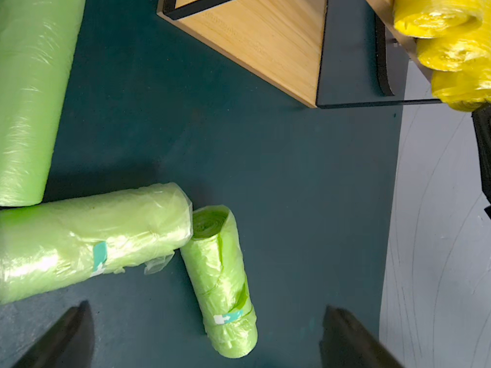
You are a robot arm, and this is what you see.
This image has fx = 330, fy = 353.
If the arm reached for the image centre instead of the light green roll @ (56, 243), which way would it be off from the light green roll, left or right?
right
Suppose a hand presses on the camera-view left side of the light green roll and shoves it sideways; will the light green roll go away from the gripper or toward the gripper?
toward the gripper
